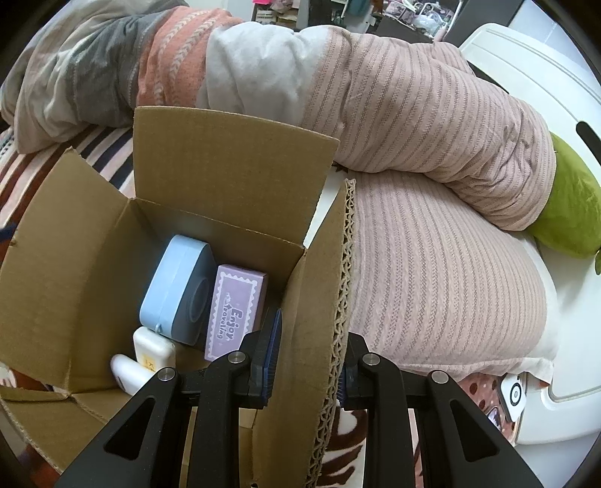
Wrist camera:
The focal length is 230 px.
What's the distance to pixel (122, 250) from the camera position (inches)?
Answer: It's about 5.4 inches away.
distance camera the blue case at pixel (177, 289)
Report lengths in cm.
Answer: 14.3 centimetres from the camera.
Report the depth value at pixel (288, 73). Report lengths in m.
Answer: It's roughly 0.189 metres from the lens.
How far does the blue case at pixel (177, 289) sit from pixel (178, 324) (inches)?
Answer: Approximately 1.0 inches.
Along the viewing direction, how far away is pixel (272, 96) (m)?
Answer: Roughly 0.207 metres.
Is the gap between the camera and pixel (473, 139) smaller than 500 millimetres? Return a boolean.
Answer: true
